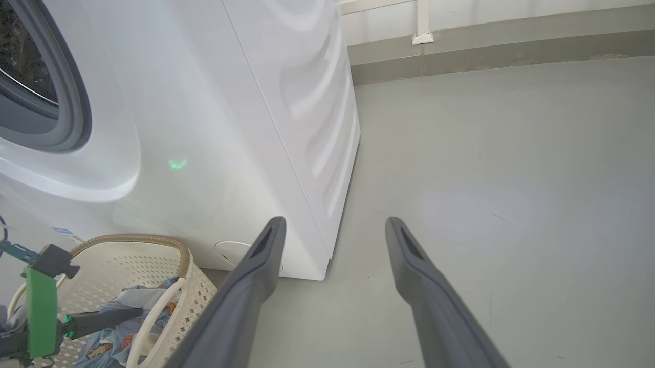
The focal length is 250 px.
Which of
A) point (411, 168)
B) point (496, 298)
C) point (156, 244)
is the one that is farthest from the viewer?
point (411, 168)

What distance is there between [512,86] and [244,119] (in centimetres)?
75.6

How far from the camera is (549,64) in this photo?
71.2 centimetres

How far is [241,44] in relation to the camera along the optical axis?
0.645 ft

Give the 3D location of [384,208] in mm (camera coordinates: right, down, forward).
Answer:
(104, 49, 469)

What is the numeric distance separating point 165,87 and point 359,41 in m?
0.89

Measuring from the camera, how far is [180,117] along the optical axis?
198 millimetres

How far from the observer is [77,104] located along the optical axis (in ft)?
0.77

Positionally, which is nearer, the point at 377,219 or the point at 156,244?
the point at 156,244

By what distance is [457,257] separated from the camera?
0.37 meters

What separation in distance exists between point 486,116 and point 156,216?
2.265ft

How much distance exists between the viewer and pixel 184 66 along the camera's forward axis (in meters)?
0.17

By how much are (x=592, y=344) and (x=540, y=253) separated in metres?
0.12

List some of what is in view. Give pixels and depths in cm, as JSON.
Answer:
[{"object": "basket", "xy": [153, 256], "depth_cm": 40.2}, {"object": "white washing machine", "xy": [230, 128], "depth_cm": 19.6}, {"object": "wall skirting", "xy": [486, 51], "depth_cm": 72.5}]

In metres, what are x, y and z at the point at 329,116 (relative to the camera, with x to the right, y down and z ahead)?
(0.003, -0.102, 0.399)

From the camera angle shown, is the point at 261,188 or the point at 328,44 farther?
the point at 328,44

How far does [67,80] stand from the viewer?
21.4cm

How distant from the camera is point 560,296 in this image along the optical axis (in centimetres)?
29.9
